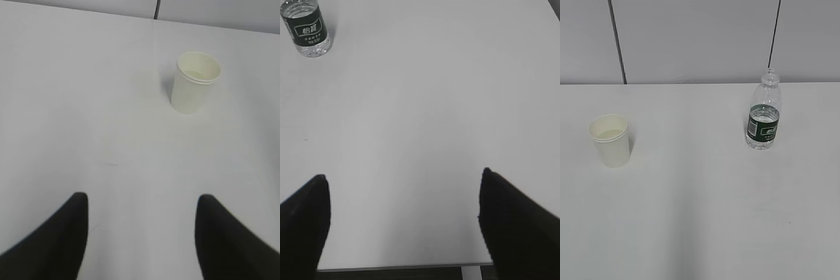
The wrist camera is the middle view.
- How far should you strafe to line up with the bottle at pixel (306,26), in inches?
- Maybe 5.7 in left.
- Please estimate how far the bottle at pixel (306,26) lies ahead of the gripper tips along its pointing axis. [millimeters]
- Approximately 380 mm.
